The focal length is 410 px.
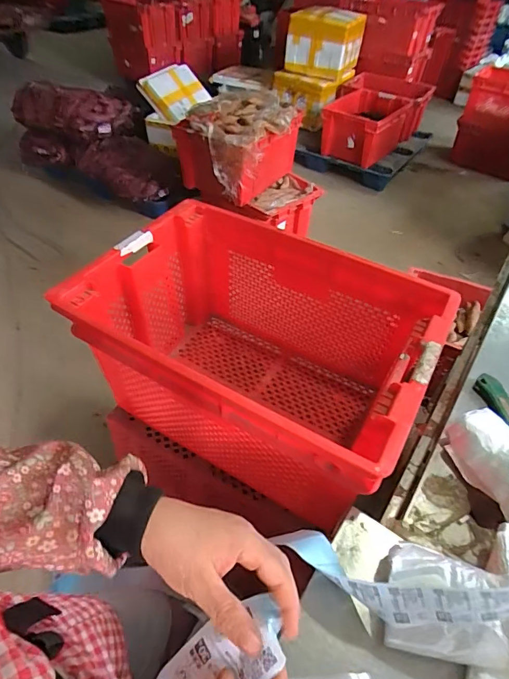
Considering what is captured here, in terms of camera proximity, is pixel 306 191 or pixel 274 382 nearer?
pixel 274 382

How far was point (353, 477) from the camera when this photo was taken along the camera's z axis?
55.3cm

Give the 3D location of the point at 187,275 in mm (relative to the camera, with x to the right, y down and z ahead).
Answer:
(-170, -163, 1046)

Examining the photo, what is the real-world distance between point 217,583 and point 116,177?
8.463 ft

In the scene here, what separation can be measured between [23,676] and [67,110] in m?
2.81

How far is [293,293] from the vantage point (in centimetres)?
97.9

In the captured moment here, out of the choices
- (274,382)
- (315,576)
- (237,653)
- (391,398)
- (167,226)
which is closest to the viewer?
(237,653)

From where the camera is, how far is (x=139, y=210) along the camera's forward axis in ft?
8.24

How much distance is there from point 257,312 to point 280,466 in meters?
0.50

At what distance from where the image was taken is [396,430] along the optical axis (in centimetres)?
55.8

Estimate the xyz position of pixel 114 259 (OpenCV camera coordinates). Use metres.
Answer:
(-0.276, -0.159, 0.816)

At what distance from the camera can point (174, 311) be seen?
3.304 ft

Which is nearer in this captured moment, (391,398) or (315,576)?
(315,576)

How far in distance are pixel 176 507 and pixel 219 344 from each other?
780 millimetres

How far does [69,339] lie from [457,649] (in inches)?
73.11

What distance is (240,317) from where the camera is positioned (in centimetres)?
112.8

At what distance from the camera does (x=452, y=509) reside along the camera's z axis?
1.926 ft

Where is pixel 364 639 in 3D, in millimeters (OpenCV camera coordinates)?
(125, 343, 472)

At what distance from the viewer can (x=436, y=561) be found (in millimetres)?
474

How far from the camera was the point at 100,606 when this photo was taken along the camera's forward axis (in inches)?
22.23

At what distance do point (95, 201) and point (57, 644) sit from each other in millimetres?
2553

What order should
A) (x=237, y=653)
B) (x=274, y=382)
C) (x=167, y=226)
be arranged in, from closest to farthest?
(x=237, y=653), (x=167, y=226), (x=274, y=382)

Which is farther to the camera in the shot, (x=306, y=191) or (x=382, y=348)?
(x=306, y=191)
